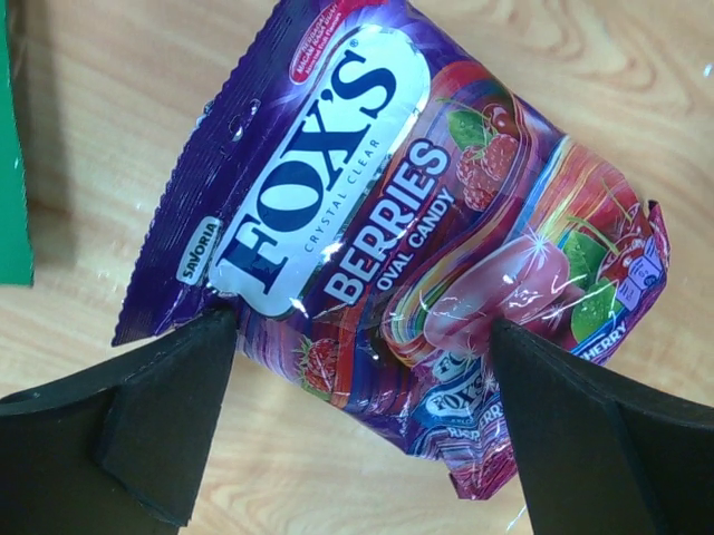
If a text caption were centered exactly between the green packet at (16, 259) and the purple packet at (368, 195), on which side of the caption would the purple packet at (368, 195) be: right or left?
Answer:
right
From the camera's spot, on which side of the green packet at (16, 259) should I tell someone to look for the purple packet at (368, 195), right or left?
Answer:
right
